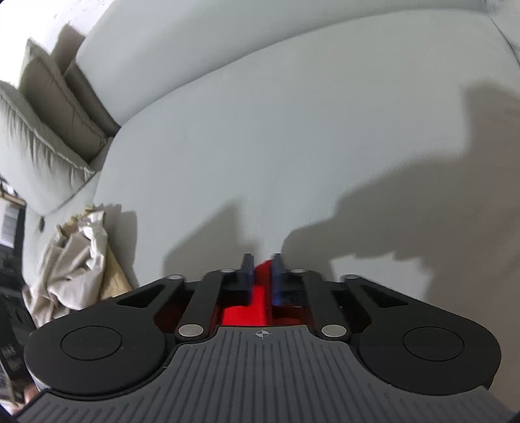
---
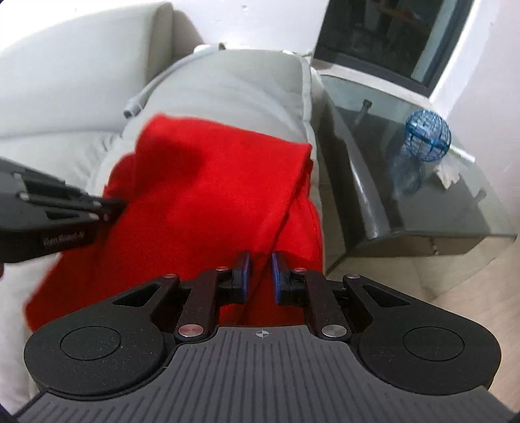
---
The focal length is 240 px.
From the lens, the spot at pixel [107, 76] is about 31.8 centimetres away.
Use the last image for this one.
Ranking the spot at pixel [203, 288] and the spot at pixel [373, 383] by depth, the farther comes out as the spot at pixel [203, 288].
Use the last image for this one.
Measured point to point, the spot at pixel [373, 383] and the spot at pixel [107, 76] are 51.0 centimetres apart.
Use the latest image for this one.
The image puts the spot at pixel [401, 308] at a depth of 6.4 centimetres.
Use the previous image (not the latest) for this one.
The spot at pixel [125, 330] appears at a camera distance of 5.2 centimetres.
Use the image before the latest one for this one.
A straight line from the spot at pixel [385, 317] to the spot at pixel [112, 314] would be 8.3 centimetres long.
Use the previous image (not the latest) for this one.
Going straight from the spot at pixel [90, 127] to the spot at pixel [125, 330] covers 69.5 centimetres.
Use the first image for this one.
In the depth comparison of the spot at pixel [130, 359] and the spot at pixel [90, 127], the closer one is the spot at pixel [130, 359].
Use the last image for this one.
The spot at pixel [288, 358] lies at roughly 4.9 centimetres from the camera.
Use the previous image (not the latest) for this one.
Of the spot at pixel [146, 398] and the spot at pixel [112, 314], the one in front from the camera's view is the spot at pixel [146, 398].
